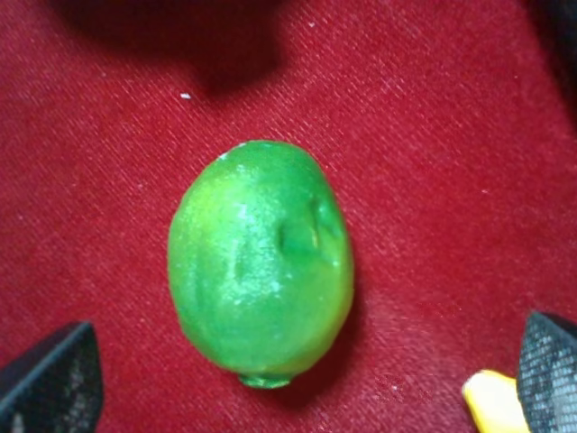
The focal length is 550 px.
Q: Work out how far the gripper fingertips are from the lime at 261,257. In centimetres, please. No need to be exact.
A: 5 centimetres.
